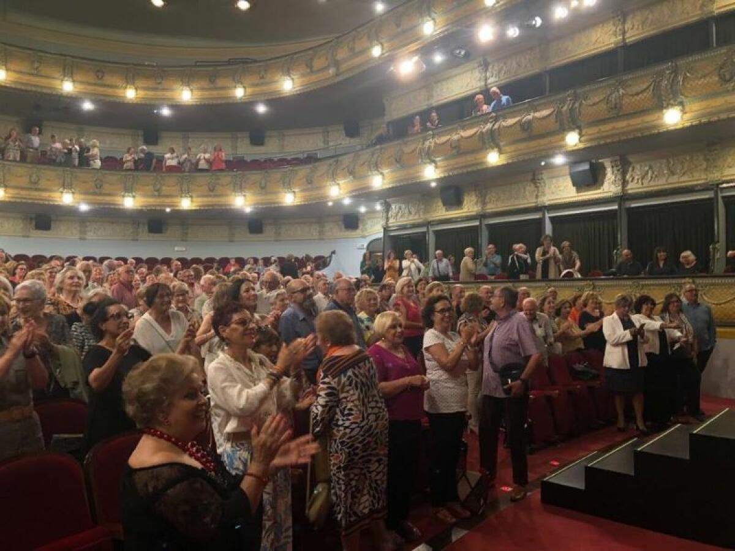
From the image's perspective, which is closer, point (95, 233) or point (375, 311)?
point (375, 311)

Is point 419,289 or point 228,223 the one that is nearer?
point 419,289

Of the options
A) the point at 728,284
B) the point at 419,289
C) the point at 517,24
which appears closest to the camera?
the point at 419,289

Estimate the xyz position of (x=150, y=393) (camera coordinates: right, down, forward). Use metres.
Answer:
(-0.58, 0.32, 1.45)

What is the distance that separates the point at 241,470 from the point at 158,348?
124cm

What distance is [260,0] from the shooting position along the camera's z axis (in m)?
15.3

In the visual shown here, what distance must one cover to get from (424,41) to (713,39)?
560 centimetres

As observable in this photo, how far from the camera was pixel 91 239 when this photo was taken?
17.1 meters

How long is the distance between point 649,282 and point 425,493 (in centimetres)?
584

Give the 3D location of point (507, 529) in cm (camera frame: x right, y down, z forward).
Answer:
(85, 155, 328)

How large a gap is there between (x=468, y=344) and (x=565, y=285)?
20.4 feet

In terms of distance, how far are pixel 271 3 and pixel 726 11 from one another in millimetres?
11306

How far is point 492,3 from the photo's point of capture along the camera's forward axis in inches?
419

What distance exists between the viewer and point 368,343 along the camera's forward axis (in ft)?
14.2

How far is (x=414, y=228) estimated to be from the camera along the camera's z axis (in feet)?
47.6

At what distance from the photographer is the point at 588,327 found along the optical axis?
6.09 meters

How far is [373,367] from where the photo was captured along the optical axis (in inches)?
105

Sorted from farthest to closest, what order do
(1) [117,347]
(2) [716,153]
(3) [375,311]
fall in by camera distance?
(2) [716,153]
(3) [375,311]
(1) [117,347]

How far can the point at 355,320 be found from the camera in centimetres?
410

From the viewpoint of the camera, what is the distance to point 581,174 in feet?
35.9

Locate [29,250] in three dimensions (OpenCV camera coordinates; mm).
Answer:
(-10189, -767, 16234)

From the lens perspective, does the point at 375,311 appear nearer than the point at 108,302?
No

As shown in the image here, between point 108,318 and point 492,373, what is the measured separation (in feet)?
8.21
